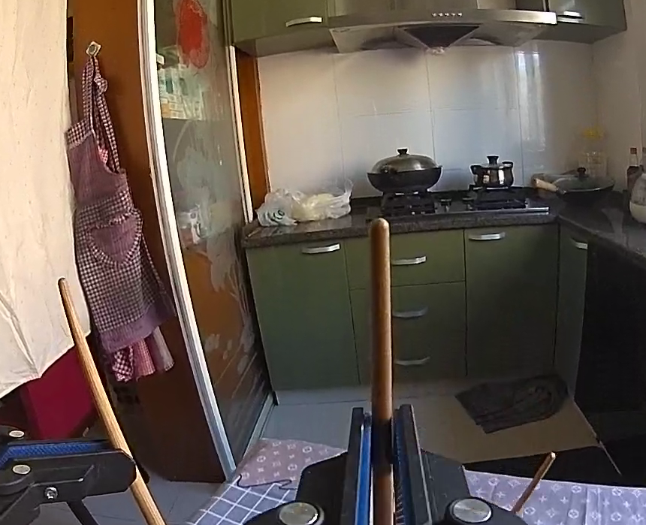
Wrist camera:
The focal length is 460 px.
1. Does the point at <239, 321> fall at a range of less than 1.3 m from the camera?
No.
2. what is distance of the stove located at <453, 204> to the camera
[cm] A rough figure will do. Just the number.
196
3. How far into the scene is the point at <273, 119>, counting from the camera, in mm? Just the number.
2266
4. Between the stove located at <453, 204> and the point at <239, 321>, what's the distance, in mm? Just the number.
1033
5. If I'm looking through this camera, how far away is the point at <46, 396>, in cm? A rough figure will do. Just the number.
117
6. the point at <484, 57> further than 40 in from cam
Yes.
